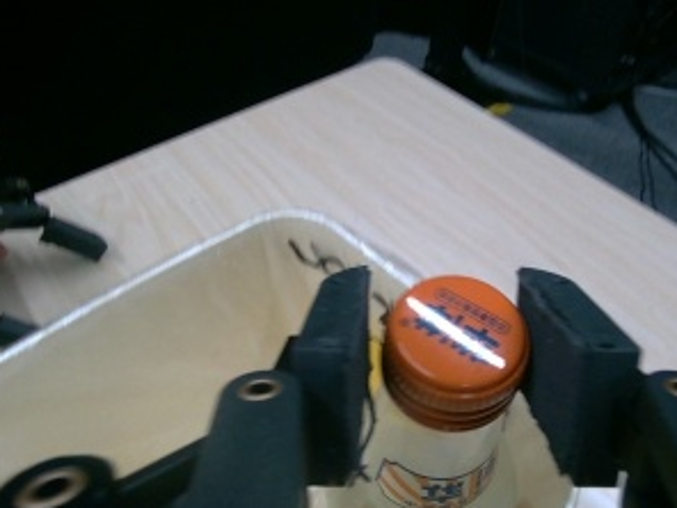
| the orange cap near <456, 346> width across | 0.025 metres. |
